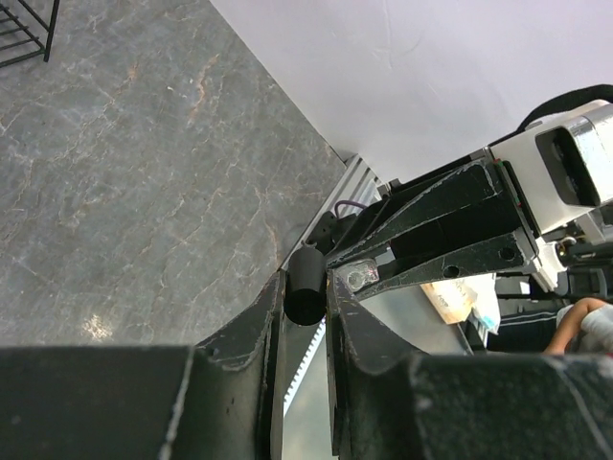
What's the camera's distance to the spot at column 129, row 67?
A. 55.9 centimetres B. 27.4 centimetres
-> A.
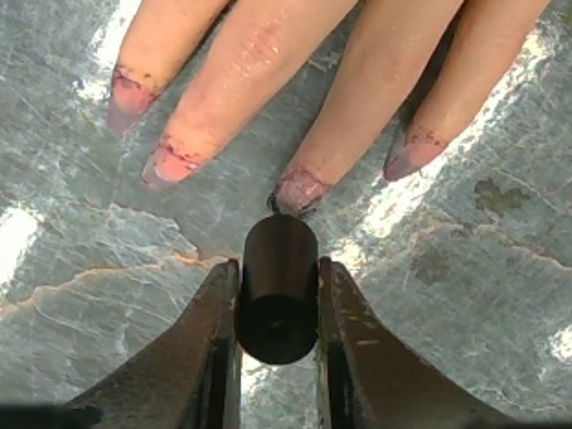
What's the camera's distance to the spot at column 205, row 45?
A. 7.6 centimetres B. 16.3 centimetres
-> B.
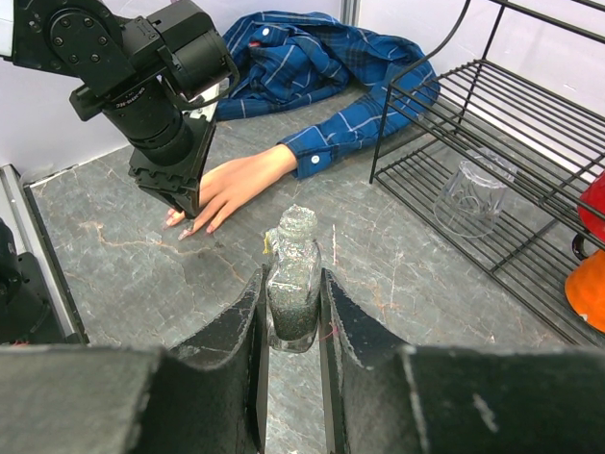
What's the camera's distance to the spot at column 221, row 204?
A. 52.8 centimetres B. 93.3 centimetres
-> A.
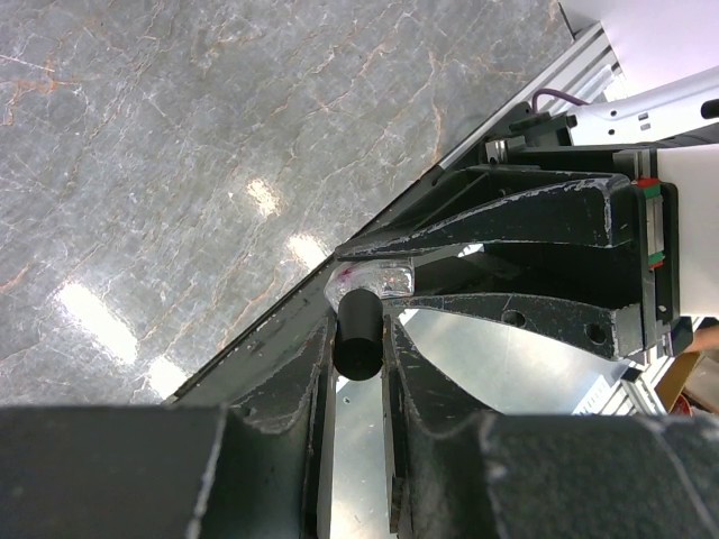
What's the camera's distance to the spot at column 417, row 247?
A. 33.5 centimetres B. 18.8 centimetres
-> B.
